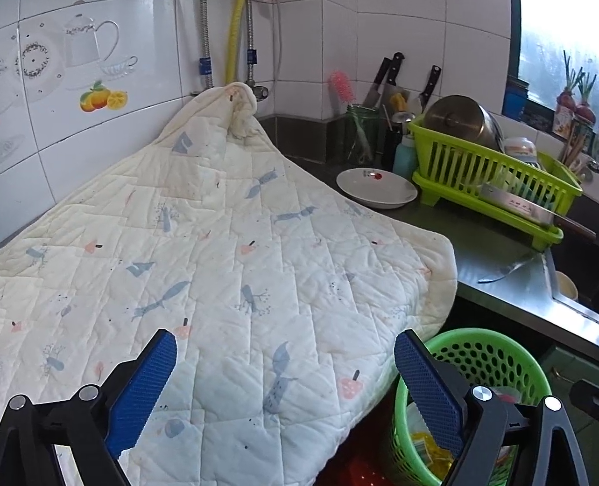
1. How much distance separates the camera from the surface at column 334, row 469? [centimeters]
46.3 cm
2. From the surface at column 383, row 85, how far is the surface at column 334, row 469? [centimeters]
104.9 cm
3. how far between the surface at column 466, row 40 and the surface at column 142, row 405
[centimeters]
97.3 cm
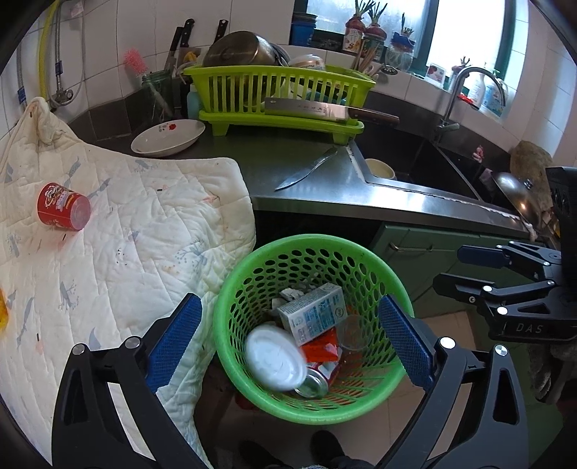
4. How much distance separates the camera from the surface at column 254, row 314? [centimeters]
38.3 cm
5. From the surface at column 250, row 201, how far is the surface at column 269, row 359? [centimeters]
23.9 cm
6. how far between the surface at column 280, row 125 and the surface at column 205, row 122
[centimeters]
21.7 cm
